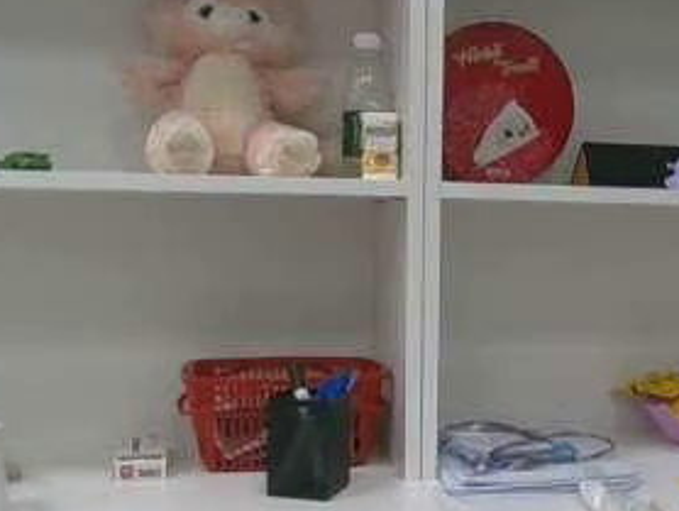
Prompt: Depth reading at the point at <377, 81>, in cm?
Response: 118cm

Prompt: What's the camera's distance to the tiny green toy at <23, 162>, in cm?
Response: 110cm

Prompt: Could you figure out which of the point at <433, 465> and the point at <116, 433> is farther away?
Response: The point at <116, 433>

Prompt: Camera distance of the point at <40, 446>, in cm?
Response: 128cm

